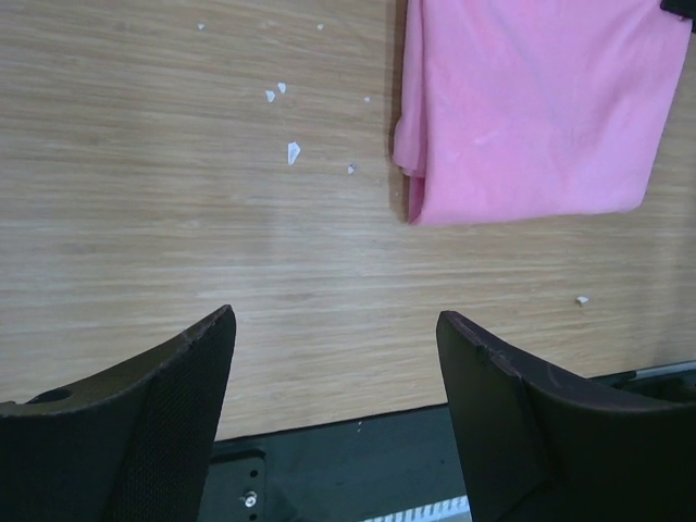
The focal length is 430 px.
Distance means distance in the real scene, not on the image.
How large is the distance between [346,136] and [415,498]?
346mm

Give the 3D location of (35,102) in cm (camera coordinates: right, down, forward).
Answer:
(-18.4, -9.4, 24.8)

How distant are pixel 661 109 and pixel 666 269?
0.694ft

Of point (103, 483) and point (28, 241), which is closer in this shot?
point (103, 483)

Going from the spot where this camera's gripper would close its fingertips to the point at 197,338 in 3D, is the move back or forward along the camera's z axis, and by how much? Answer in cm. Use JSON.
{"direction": "back", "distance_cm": 3.9}

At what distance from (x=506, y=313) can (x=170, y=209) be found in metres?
0.317

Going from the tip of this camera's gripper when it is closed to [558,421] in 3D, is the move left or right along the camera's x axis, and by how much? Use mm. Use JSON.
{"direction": "right", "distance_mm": 37}

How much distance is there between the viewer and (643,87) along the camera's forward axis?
36.8 centimetres

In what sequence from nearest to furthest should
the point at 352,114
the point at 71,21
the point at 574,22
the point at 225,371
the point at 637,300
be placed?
the point at 225,371
the point at 71,21
the point at 352,114
the point at 574,22
the point at 637,300

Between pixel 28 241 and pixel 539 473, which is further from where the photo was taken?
pixel 28 241

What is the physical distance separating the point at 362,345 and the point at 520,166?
195 millimetres

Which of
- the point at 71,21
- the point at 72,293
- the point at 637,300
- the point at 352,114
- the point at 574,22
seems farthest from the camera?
the point at 637,300

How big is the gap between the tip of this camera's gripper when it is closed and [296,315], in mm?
192

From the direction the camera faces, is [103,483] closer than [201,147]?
Yes

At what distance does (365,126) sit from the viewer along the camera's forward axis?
327mm

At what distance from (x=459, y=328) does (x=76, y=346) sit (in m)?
0.268

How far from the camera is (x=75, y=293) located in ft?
0.902

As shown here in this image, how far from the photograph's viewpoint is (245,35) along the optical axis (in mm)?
283

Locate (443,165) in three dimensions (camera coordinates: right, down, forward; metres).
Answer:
(0.070, -0.073, 0.320)

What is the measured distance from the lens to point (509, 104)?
1.098ft

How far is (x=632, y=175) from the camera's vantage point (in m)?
0.383

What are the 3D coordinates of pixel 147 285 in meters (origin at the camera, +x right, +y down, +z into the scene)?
(-0.138, 0.015, 0.291)

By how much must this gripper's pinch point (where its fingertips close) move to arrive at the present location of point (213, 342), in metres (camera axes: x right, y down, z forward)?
(-0.035, 0.004, -0.028)

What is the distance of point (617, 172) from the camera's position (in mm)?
376

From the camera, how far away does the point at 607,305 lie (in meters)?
0.472

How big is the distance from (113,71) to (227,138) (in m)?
0.077

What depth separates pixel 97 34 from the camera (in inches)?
9.95
